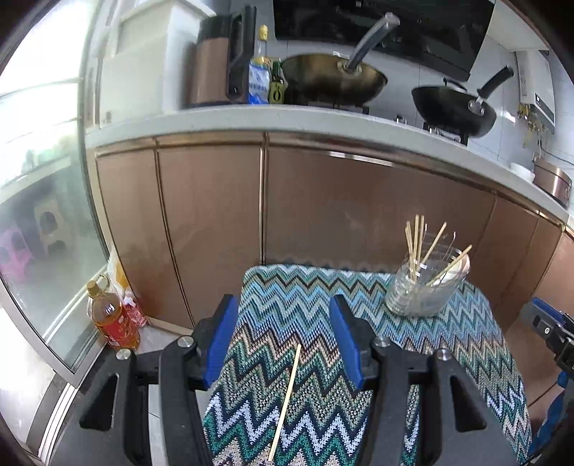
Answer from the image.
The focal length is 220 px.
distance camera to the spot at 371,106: 75 cm
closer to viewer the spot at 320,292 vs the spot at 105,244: the spot at 320,292
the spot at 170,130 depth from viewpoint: 37 cm
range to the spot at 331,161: 38 cm
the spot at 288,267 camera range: 49 cm
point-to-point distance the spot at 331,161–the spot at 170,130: 33 cm
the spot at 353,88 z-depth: 47 cm
